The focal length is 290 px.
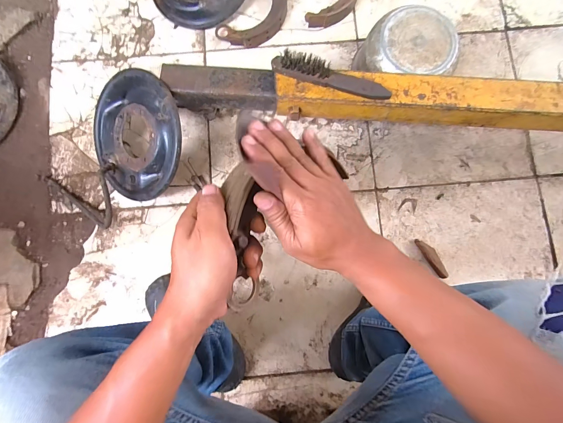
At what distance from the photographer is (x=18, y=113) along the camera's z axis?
2.384ft

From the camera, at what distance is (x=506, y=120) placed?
0.587 metres

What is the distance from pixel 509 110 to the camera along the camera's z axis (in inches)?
22.08

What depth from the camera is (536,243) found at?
69.2cm

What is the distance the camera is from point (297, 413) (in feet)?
2.086

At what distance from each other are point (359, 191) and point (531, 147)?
0.443 metres

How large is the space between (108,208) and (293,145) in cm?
48.9

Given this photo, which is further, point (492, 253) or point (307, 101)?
point (492, 253)

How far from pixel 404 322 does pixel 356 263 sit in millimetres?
66

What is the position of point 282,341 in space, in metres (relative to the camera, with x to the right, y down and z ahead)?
(0.003, 0.297, 0.664)

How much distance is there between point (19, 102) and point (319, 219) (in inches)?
34.75

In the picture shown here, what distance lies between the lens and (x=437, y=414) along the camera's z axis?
0.287 metres

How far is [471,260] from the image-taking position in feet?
2.260

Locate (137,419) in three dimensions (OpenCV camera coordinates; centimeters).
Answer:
(-10.4, 14.9, 20.9)

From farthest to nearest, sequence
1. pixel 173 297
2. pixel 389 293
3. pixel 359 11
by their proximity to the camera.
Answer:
1. pixel 359 11
2. pixel 389 293
3. pixel 173 297

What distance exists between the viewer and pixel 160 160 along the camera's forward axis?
24.45 inches

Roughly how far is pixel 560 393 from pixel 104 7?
1.095 m

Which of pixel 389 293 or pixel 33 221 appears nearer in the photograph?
pixel 389 293

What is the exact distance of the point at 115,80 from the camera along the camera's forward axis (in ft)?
2.024

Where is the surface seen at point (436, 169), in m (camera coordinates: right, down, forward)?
(0.381, -0.104, 0.715)

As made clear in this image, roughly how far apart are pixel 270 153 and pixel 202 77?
1.303 ft

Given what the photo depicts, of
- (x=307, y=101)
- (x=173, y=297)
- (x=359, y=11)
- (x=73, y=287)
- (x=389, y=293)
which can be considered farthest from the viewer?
(x=359, y=11)
